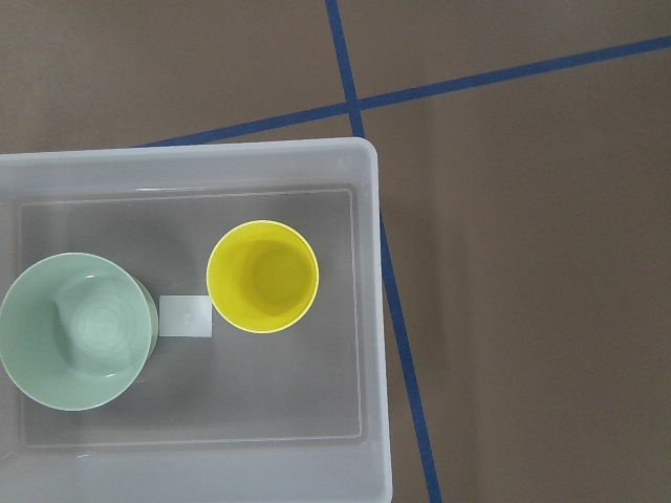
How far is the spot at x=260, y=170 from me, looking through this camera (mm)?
365 millimeters
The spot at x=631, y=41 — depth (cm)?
41.2 centimeters
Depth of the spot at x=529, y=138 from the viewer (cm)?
41.1 centimeters
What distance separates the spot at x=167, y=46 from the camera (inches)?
16.6 inches
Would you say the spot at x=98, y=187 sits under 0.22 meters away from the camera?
no
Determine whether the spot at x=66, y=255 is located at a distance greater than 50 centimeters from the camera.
no
